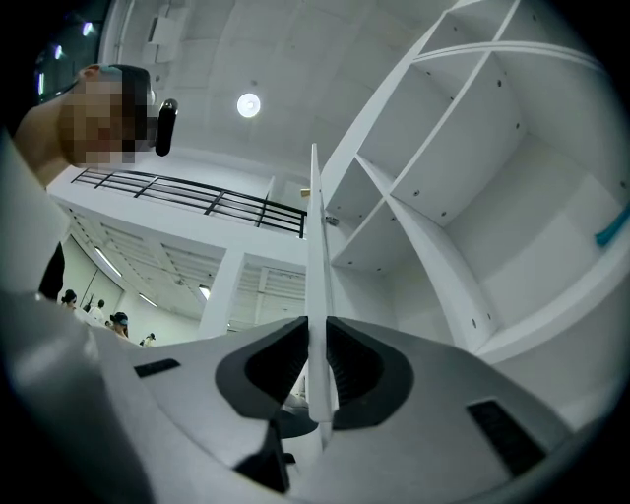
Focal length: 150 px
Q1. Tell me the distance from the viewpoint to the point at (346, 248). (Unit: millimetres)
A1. 421 millimetres.

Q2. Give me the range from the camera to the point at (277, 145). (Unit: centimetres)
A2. 335.3 centimetres.

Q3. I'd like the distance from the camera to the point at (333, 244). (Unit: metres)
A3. 0.570 metres.

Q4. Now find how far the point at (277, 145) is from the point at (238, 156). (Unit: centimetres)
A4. 113.9 centimetres.

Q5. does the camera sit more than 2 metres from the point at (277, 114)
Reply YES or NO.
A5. YES.

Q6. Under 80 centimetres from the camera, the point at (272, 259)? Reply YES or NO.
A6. NO.

